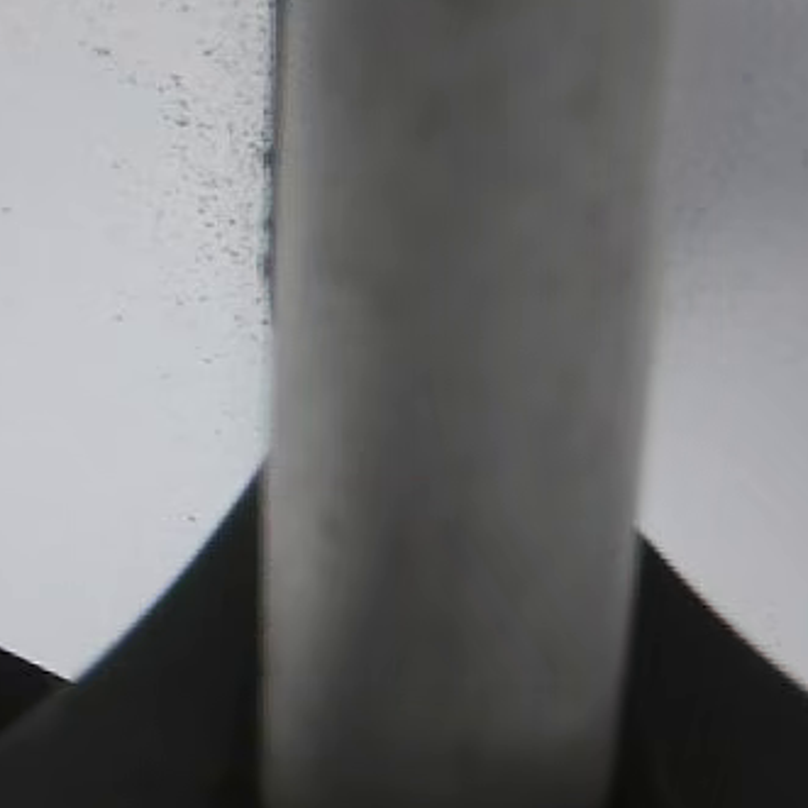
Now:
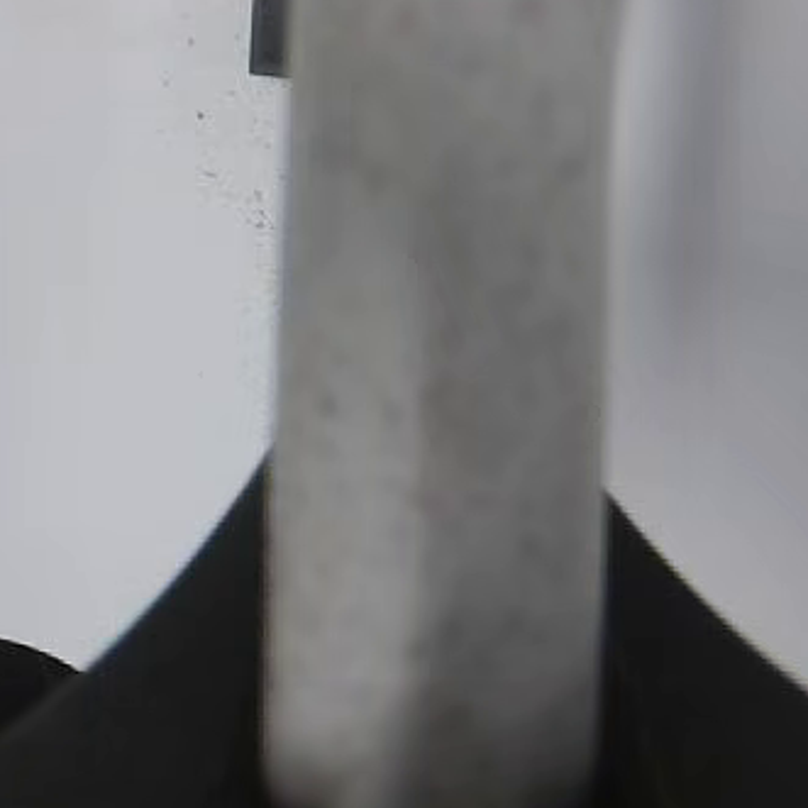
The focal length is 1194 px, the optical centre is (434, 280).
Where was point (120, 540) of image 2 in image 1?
[31, 512]
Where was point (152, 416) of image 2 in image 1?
[55, 369]
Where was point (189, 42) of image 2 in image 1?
out of view
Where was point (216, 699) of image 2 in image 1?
on the gripper
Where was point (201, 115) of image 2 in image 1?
out of view
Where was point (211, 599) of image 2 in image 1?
on the gripper
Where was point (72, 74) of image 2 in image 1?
out of view
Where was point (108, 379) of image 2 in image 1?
out of view
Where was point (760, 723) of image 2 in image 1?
on the gripper
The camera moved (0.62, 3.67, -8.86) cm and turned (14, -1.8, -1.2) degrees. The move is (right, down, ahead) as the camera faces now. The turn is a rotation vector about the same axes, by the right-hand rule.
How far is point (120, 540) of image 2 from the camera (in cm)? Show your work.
Same point in image 1: (31, 512)
Lens distortion: small
With the camera's turn undone = (31, 512) rotated by (-14, 1.8, 1.2) degrees = (33, 823)
Parallax in y = 823 − 540 = 283 px
Pixels from centre = 823 − 280 = 543 px
Depth = (focal length × move down − pixels from centre × move ahead) / parallax = (1194 × 3.67 − 543 × (-8.86)) / 283 = (4381.98 − (-4810.98)) / 283 = 9192.96 / 283 = 32.5 cm
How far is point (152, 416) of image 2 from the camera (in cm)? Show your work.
Same point in image 1: (55, 369)
Lens distortion: small
With the camera's turn undone = (55, 369) rotated by (-14, 1.8, 1.2) degrees = (74, 663)
Parallax in y = 663 − 416 = 247 px
Pixels from centre = 663 − 280 = 383 px
Depth = (focal length × move down − pixels from centre × move ahead) / parallax = (1194 × 3.67 − 383 × (-8.86)) / 247 = (4381.98 − (-3393.38)) / 247 = 7775.36 / 247 = 31.5 cm
